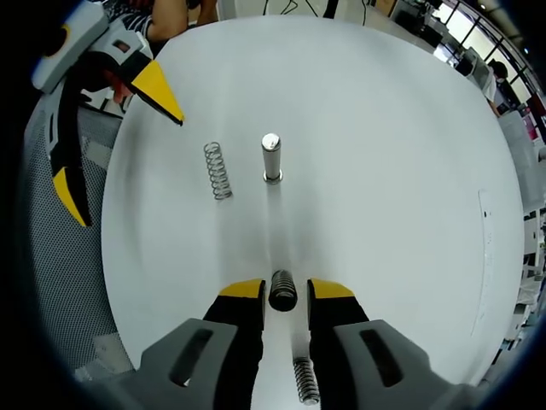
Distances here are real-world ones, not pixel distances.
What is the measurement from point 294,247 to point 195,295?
99 millimetres

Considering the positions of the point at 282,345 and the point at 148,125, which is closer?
the point at 282,345

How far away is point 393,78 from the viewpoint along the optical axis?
0.203 meters

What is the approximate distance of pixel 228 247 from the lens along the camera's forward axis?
0.472ft

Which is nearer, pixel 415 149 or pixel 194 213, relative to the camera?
pixel 194 213

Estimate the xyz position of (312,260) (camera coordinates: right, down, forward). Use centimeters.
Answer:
(2.7, 4.8, 14.3)

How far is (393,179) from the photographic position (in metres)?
0.161

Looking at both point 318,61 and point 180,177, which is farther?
point 318,61

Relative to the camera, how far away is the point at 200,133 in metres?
0.167

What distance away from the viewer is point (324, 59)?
201 mm

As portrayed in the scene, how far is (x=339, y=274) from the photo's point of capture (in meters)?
0.141

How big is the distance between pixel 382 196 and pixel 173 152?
0.218m

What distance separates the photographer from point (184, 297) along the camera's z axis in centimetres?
13.2

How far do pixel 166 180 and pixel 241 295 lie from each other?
13.7 cm

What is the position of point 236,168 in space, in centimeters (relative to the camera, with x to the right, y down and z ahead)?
(-3.9, -3.1, 15.9)

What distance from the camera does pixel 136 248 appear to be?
5.48 inches

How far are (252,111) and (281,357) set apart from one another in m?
0.247

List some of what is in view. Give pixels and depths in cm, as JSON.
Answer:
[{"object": "spring", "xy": [283, 291], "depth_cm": 10.2}]
